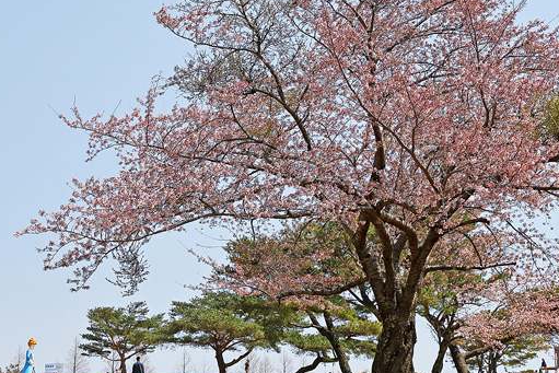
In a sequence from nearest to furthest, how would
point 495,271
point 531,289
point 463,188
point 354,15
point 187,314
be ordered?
point 463,188 → point 354,15 → point 495,271 → point 531,289 → point 187,314

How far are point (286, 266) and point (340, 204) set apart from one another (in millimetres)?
3885

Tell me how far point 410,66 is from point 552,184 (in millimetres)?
3709

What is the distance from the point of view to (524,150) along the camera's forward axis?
1147cm

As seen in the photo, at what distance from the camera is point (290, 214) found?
1372cm

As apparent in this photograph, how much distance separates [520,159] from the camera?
1149 cm

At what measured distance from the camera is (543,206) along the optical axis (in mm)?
13638

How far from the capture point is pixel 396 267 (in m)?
15.4

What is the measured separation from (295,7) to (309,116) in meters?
2.30

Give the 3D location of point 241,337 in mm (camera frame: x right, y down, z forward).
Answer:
(-1751, 6886, 31197)

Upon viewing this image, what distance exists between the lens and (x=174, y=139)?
13.7 meters

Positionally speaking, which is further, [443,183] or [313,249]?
[313,249]

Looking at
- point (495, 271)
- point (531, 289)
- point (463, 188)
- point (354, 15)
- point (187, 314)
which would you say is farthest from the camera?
point (187, 314)

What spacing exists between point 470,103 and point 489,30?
1.60 metres

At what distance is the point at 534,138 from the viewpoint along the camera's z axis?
12.5 metres

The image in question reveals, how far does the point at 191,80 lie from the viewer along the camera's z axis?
46.8 feet

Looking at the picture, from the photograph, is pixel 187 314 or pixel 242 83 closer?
pixel 242 83

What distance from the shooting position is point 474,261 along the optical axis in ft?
63.2

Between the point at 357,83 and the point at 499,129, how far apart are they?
9.35 feet

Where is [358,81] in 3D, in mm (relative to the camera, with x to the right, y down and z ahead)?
(1480, -1977, 12761)

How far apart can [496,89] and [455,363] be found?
1837cm

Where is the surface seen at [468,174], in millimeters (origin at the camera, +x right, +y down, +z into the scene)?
(3286, -211, 11841)

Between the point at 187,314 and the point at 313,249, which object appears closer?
the point at 313,249
